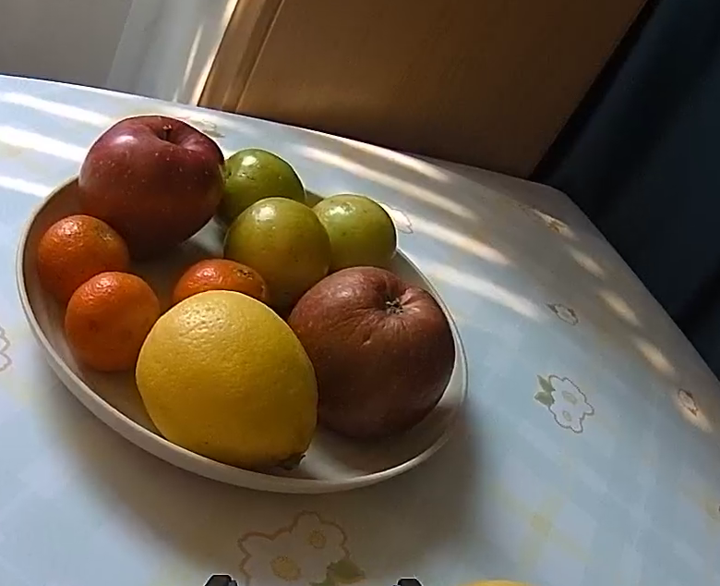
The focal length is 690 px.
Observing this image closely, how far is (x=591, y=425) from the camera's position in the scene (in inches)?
14.59

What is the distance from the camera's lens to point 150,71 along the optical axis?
81.1cm

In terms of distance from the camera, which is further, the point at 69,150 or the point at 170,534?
the point at 69,150

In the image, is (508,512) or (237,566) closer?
(237,566)

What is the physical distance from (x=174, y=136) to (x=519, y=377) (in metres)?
0.220

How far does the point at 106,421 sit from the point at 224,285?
0.238ft

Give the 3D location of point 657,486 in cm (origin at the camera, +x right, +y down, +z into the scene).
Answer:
(17.2, 10.3, 35.6)

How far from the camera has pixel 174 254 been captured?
0.304m

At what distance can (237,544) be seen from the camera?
8.53 inches

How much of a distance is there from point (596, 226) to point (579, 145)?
8.5 centimetres

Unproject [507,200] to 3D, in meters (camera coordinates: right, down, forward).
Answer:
(0.126, -0.082, 0.580)

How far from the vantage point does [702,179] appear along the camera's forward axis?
0.599 meters

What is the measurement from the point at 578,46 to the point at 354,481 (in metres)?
0.501

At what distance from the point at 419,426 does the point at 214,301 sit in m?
0.105

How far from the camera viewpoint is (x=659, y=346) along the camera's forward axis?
19.83 inches

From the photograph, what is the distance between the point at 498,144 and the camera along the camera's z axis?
2.085 feet

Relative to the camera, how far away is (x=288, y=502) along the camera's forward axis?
24.0 cm

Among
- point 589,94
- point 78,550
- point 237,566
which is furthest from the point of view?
point 589,94

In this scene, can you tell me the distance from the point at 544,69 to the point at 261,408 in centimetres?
49.2

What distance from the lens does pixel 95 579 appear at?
7.22 inches

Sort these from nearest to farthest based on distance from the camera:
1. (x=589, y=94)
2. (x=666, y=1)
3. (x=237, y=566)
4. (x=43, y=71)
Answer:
(x=237, y=566), (x=666, y=1), (x=589, y=94), (x=43, y=71)

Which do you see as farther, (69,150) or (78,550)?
(69,150)

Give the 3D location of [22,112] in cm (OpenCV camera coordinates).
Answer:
(-19.7, -11.6, 37.0)
